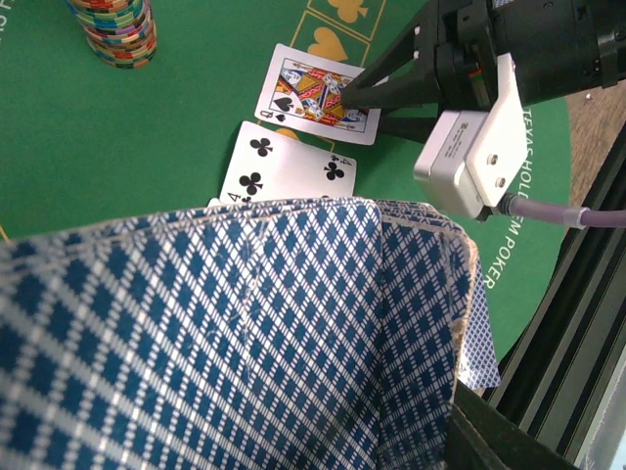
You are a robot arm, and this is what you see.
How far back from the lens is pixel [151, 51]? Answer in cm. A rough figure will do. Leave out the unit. 24
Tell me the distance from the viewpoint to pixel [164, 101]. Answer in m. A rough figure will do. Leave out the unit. 0.25
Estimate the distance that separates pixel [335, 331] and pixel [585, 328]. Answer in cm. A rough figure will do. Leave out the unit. 34
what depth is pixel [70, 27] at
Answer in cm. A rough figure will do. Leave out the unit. 24
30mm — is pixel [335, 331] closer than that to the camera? Nope.
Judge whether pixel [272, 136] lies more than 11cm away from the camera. Yep.
